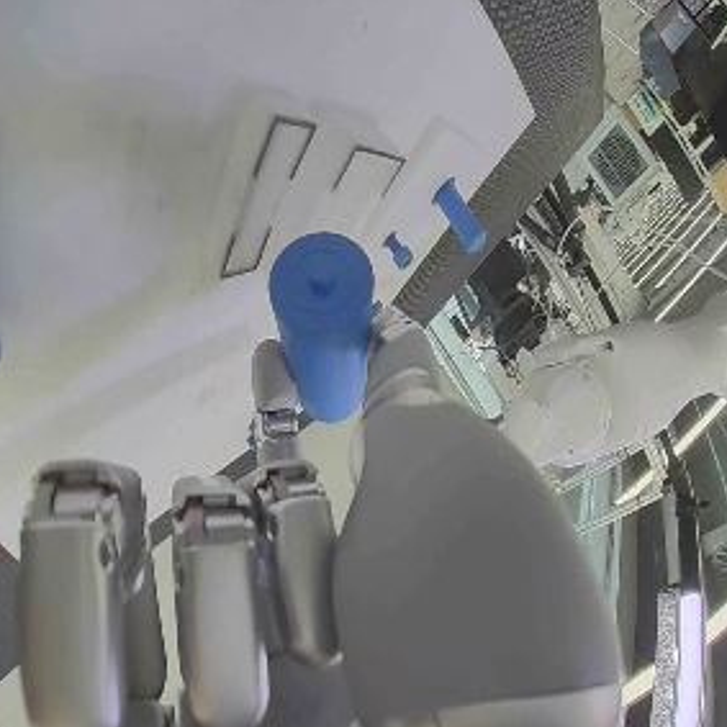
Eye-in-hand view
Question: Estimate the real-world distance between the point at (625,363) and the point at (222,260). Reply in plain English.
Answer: Straight-line distance, the point at (625,363) to the point at (222,260): 15.1 inches.

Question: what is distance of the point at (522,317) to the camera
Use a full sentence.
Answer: The depth at the point at (522,317) is 67.8 inches.

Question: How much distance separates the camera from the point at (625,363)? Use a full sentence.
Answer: Measured from the camera, the point at (625,363) is 12.4 inches away.

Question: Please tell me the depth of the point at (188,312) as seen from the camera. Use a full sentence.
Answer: In this image, the depth of the point at (188,312) is roughly 5.6 inches.

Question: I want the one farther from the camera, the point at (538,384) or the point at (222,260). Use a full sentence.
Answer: Of the point at (538,384) and the point at (222,260), the more remote from the camera is the point at (538,384).

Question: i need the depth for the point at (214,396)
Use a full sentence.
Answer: The depth at the point at (214,396) is 8.7 inches.

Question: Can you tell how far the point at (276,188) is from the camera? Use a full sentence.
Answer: The point at (276,188) sits 4.6 inches from the camera.

